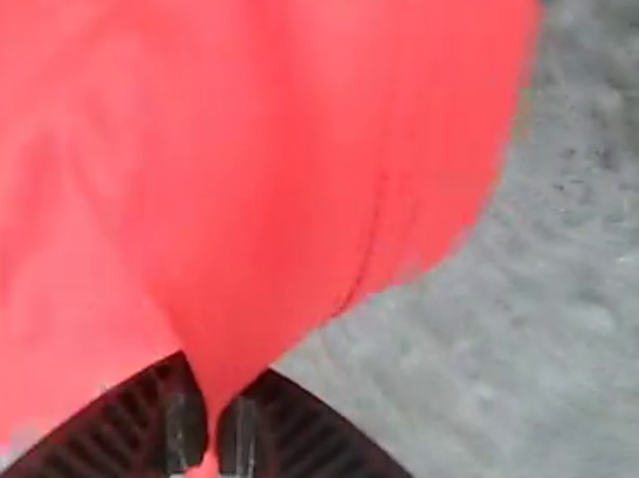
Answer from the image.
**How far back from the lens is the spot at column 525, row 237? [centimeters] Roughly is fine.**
20 centimeters

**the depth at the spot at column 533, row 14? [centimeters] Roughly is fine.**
17 centimeters

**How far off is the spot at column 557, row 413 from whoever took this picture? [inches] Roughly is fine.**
9 inches

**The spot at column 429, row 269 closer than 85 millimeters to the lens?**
No

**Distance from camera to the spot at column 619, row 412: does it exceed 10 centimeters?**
Yes

